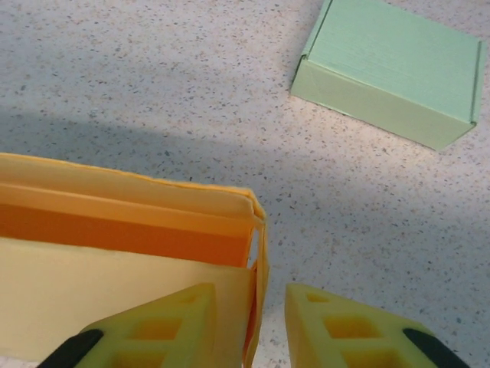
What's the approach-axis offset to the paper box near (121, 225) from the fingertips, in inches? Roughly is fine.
3in
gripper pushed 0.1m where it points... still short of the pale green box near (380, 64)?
Yes
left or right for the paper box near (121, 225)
Left
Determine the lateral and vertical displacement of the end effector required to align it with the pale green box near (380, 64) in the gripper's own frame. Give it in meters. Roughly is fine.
0.11m right, 0.05m up
